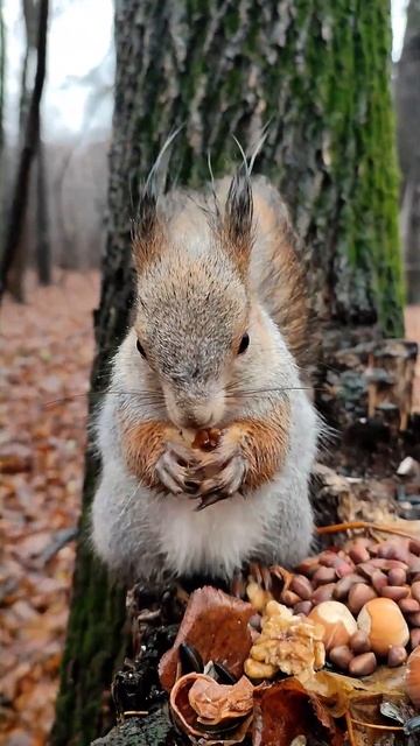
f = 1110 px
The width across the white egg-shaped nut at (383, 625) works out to 15 mm.
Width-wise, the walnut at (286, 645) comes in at 28 mm.
